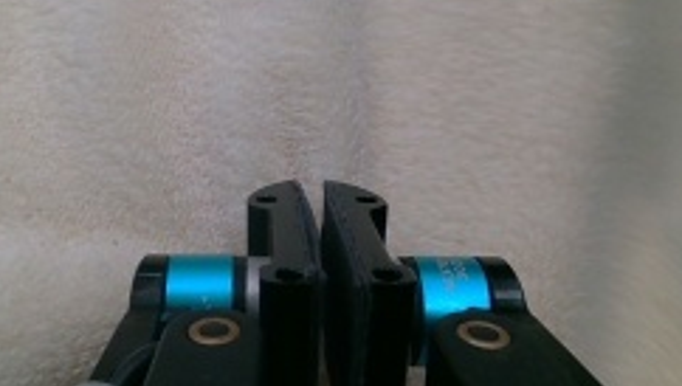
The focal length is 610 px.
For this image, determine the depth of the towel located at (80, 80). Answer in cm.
14.7 centimeters

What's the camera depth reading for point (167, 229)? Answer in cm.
13.0 centimeters

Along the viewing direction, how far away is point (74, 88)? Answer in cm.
14.5 centimeters

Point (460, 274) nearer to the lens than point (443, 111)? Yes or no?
yes

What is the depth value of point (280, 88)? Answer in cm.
15.5 centimeters

